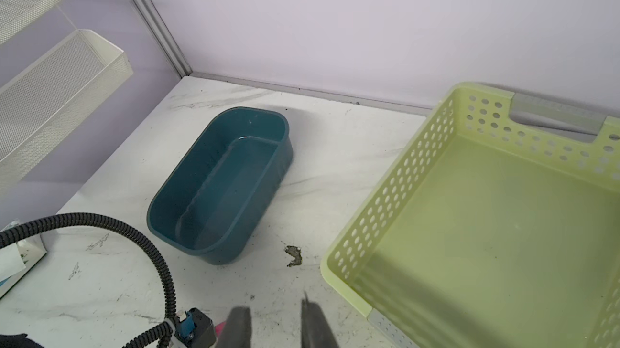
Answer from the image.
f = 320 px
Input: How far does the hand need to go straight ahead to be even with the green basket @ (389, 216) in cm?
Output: 25.0 cm
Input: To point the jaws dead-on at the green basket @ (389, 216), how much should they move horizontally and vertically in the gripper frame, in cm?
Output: 15.0 cm to the right, 17.4 cm down
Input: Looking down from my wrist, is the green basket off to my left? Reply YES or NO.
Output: NO
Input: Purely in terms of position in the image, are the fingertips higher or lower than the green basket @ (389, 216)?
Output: lower
